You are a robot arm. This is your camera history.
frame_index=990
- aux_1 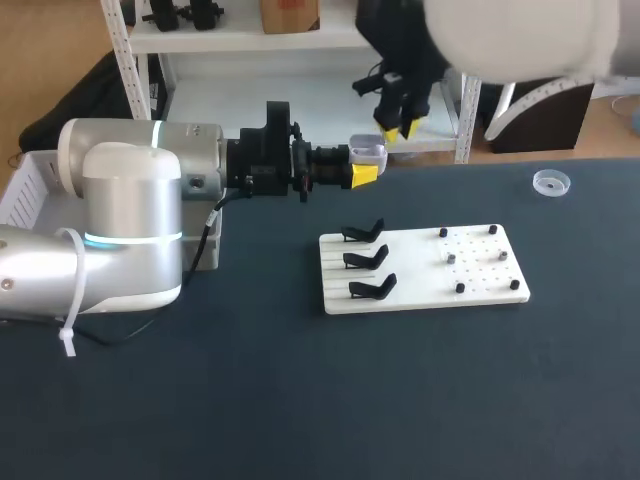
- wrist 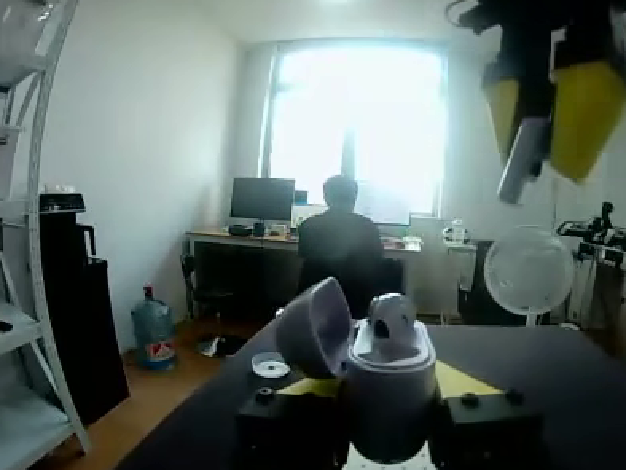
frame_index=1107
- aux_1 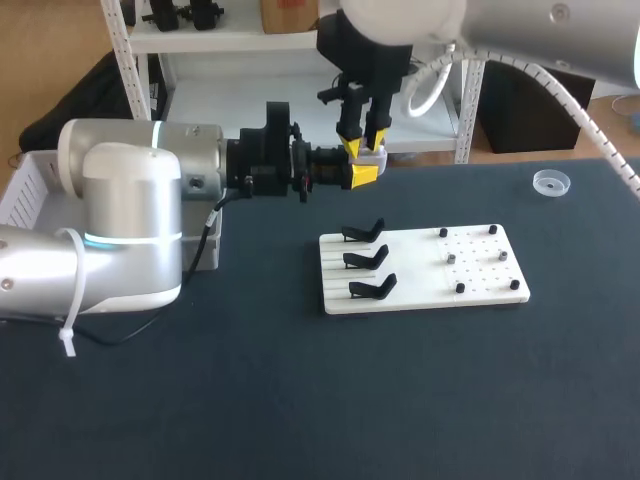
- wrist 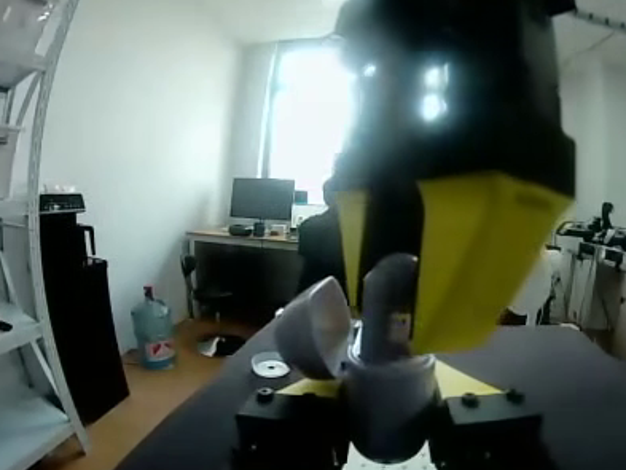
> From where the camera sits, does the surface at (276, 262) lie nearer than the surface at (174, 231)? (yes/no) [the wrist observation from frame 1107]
no
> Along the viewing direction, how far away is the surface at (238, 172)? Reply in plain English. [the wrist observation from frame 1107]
Relative to the camera, the surface at (238, 172) sits at a depth of 10.1 feet.
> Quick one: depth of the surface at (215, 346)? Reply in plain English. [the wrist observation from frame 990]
The surface at (215, 346) sits 6.8 feet from the camera.
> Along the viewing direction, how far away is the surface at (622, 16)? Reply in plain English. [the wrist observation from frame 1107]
Seen from the camera, the surface at (622, 16) lies at a depth of 4.0 feet.
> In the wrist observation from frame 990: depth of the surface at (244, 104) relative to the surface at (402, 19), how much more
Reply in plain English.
The difference in camera distance, the surface at (244, 104) minus the surface at (402, 19), is 2.5 feet.
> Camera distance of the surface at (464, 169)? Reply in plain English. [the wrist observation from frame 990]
The distance between the lens and the surface at (464, 169) is 8.4 feet.
